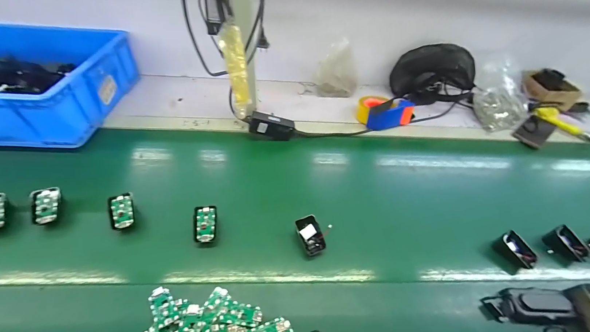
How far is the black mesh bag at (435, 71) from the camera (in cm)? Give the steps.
Endpoints: (390, 74), (475, 74)
Real span ≈ 28.2 cm
Span in pixels = 475 - 390 = 85 px
Focal length ≈ 250 px
Distance from the camera = focal length × real span / span in pixels = 250 × 28.2 / 85 = 82.9 cm
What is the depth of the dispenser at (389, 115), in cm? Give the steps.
Endpoints: (356, 111), (413, 117)
Real span ≈ 17.1 cm
Span in pixels = √((413 - 356)² + (117 - 111)²) = 57 px
Distance from the camera = focal length × real span / span in pixels = 250 × 17.1 / 57 = 75.0 cm
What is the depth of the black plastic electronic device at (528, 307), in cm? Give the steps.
Endpoints: (480, 300), (589, 285)
Real span ≈ 18.7 cm
Span in pixels = √((589 - 480)² + (300 - 285)²) = 110 px
Distance from the camera = focal length × real span / span in pixels = 250 × 18.7 / 110 = 42.5 cm
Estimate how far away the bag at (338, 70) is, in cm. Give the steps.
Endpoints: (344, 37), (344, 97)
Real span ≈ 19.3 cm
Span in pixels = 97 - 37 = 60 px
Distance from the camera = focal length × real span / span in pixels = 250 × 19.3 / 60 = 80.4 cm
